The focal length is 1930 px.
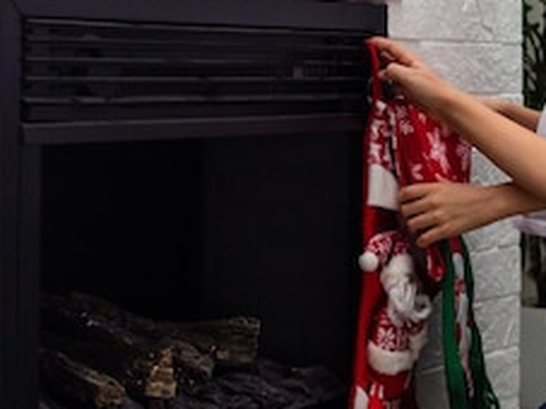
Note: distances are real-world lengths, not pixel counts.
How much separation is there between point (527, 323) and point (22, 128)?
163cm

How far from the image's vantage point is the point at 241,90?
2.20 meters

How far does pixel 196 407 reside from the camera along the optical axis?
7.50ft

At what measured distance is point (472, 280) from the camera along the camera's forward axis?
8.16ft

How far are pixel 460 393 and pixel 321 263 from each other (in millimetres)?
237

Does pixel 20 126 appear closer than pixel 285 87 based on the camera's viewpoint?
Yes

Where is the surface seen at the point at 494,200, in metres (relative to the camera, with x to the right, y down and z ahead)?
(0.26, 0.00, 2.27)

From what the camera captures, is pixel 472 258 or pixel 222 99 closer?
pixel 222 99

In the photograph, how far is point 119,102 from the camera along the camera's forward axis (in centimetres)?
201

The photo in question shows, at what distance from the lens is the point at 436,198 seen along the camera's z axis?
2.30 meters

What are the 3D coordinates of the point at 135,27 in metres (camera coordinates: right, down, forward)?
(-0.14, -0.18, 2.02)

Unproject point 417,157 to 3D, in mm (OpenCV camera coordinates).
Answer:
(176, -57, 2352)

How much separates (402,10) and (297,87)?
0.23 m

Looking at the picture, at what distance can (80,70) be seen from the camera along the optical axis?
198cm

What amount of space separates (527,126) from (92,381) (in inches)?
27.3

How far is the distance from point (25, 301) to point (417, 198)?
59 cm

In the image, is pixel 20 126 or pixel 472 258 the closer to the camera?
pixel 20 126

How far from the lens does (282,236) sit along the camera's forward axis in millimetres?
2451

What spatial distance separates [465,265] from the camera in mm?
2431

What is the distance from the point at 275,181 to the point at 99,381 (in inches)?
15.3

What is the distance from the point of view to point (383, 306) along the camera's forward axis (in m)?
2.34
